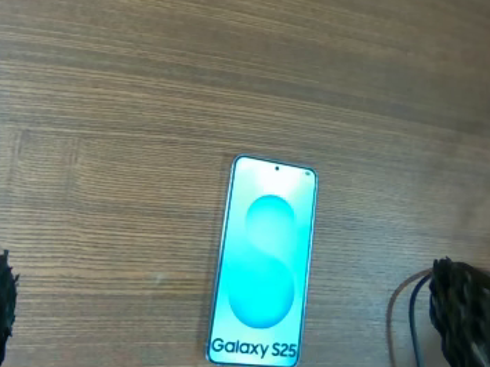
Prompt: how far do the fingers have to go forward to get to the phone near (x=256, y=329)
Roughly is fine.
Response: Ignoring sideways offset, the phone is ahead of the fingertips along the gripper's pointing direction by 0.15 m.

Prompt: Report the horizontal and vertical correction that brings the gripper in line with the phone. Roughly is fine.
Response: Lining up the fingers on the phone means moving them 0.02 m to the right and 0.20 m down.

